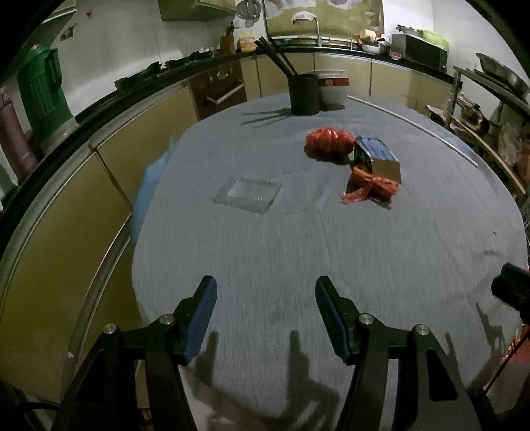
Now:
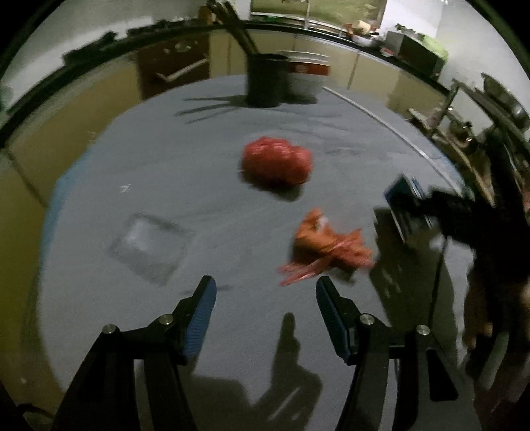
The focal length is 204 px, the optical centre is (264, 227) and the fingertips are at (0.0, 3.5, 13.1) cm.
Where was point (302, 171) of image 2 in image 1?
[349, 144]
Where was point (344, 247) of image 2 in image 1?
[379, 179]
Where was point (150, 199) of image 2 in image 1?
[241, 170]
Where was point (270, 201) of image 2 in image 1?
[330, 164]
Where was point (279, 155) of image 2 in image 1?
[333, 135]
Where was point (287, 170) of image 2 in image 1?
[339, 144]
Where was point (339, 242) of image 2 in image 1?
[376, 177]
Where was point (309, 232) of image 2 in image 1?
[357, 169]
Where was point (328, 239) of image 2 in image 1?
[368, 174]
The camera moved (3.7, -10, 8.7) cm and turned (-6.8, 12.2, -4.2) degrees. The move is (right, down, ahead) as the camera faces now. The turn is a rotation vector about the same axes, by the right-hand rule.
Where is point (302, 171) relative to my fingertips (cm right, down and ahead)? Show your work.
Match in image 1: (349, 144)
Lens distortion: too large to triangulate
Depth by eye ~ 20.0 cm
Right of the camera ~ 3.8 cm
Down from the camera ~ -5.7 cm
Offset = (right, down, depth) - fingertips = (3.8, -5.7, 20.0) - (0.0, 3.5, 13.1) = (3.8, -9.2, 6.9) cm
Is that point where the fingertips would close? no
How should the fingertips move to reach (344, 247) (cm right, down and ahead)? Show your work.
Match in image 1: (379, 179)
Lens distortion: too large to triangulate
Depth by eye ~ 16.5 cm
Right of the camera ~ 6.9 cm
Down from the camera ~ 1.8 cm
Offset = (right, down, depth) - fingertips = (6.9, 1.8, 16.5) - (0.0, 3.5, 13.1) = (6.9, -1.7, 3.4) cm
Is that point where the fingertips would close? no
